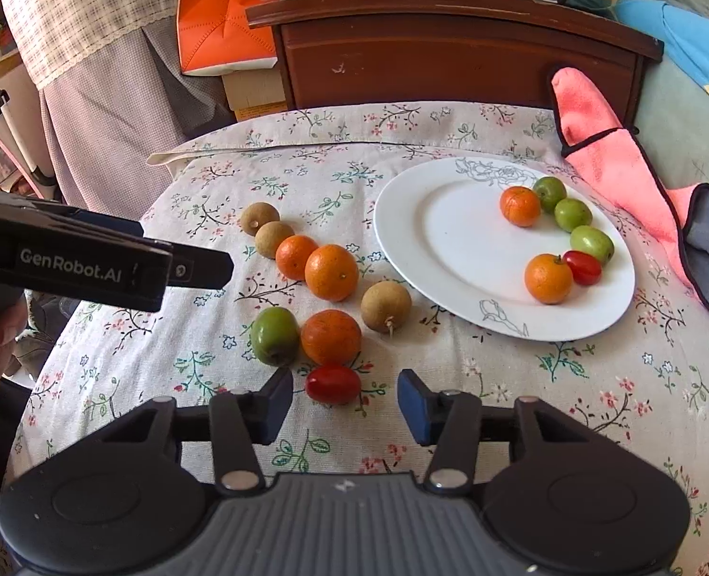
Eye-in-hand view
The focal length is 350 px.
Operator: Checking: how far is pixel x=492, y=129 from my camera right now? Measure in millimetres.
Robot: 341 millimetres
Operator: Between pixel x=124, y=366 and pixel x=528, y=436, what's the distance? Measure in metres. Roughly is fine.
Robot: 0.24 metres
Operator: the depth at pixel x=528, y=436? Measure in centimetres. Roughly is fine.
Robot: 7 centimetres
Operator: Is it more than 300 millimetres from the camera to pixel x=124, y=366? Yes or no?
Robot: No
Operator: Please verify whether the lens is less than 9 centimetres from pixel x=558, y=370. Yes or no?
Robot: No
